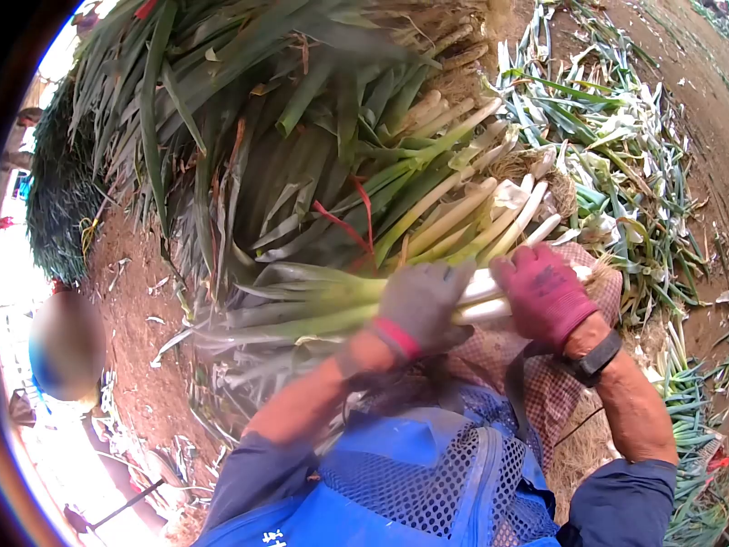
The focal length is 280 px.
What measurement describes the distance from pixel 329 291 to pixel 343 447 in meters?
0.217

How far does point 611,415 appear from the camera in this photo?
0.183 meters

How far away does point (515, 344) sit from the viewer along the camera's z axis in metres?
0.406

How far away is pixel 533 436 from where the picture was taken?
1.018 ft

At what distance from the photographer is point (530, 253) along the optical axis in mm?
285

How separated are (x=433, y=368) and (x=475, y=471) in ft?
0.761

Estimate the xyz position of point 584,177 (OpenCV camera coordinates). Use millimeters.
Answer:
(575, -268, 542)

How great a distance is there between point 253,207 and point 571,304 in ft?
1.632

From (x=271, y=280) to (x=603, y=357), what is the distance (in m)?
0.488

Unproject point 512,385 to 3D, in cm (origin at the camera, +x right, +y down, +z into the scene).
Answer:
(21.1, 16.6, 34.3)

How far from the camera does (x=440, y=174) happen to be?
0.515 metres

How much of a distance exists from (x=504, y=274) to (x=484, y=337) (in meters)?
0.162

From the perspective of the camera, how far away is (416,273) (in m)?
0.326

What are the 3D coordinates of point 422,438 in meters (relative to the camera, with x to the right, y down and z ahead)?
(0.053, 0.169, 0.245)

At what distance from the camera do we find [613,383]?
18.1 centimetres

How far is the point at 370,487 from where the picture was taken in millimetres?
197

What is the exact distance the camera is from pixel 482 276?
1.053 ft
